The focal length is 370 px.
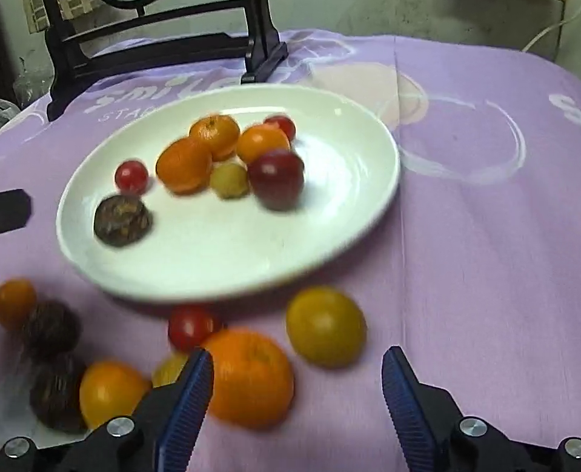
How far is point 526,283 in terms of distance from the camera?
190 mm

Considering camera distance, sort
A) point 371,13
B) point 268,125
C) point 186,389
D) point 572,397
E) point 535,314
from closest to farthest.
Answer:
point 186,389, point 572,397, point 535,314, point 268,125, point 371,13

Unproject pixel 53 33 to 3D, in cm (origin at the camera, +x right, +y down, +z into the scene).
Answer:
(-37.7, -33.0, 44.2)

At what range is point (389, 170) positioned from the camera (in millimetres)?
237

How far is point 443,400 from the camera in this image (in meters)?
0.08

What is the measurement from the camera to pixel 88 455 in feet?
0.20

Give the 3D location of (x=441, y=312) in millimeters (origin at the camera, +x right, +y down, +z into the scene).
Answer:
(82, 41, 188)

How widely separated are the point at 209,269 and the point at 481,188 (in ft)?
0.66

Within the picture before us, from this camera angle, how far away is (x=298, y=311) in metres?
0.17

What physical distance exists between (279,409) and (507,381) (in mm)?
114

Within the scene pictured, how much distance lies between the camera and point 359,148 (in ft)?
0.93

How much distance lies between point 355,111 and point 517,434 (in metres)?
0.27

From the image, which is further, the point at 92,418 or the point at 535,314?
the point at 535,314

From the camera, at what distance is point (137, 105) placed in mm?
421

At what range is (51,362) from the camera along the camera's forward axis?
0.527 feet

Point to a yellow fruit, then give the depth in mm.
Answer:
[326, 328], 162 mm

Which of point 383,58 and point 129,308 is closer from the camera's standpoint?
point 129,308

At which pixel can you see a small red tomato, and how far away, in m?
(191,326), 0.176 m

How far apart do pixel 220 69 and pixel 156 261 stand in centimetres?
34.0
